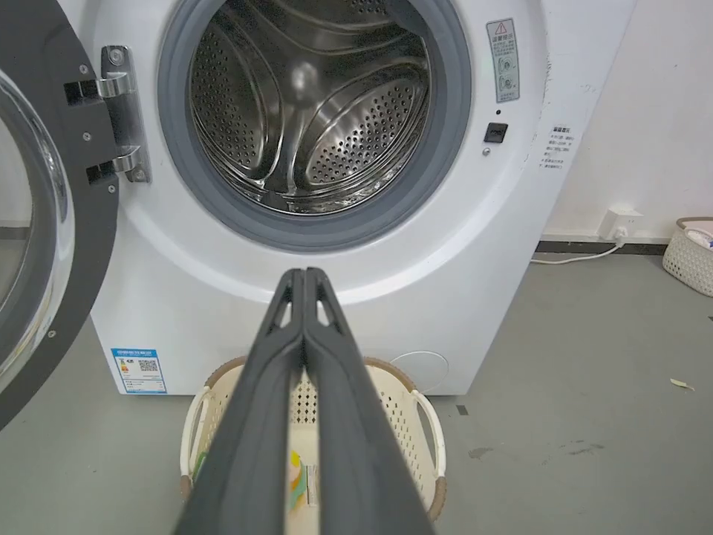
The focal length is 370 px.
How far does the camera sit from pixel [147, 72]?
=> ~13.3 inches
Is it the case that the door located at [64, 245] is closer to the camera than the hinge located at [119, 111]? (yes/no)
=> yes
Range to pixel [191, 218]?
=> ~16.9 inches
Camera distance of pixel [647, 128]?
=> ~40.0 inches
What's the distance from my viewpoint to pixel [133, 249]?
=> ~16.5 inches
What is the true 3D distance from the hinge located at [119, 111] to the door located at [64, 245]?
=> ~6.9 inches
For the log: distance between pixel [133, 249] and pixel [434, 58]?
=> ~16.0 inches
